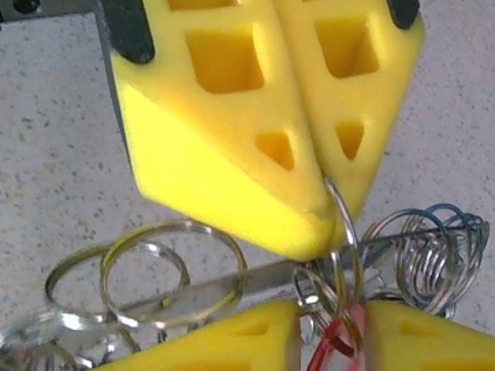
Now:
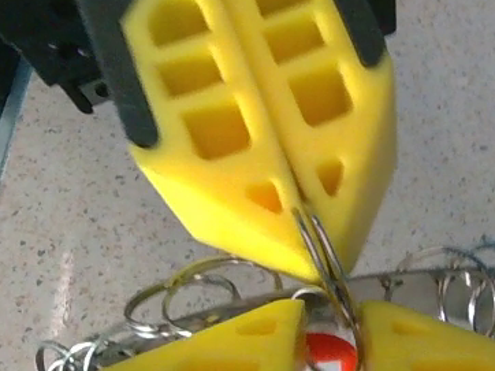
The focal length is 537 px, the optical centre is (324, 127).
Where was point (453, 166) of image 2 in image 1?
hidden
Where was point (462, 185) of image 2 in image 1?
hidden
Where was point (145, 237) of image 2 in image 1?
[51, 189]
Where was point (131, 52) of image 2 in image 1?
moved
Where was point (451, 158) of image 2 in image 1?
hidden
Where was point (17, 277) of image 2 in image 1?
out of view
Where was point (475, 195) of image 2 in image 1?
[375, 194]
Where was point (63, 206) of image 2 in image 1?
out of view
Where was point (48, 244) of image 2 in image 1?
out of view
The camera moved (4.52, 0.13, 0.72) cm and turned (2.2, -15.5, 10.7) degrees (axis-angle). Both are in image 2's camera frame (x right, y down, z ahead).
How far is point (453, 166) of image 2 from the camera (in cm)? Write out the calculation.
In image 1: hidden, so can't triangulate
Estimated depth ≈ 33.8 cm
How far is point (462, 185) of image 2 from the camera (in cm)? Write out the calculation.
In image 1: hidden, so can't triangulate
Estimated depth ≈ 33.0 cm
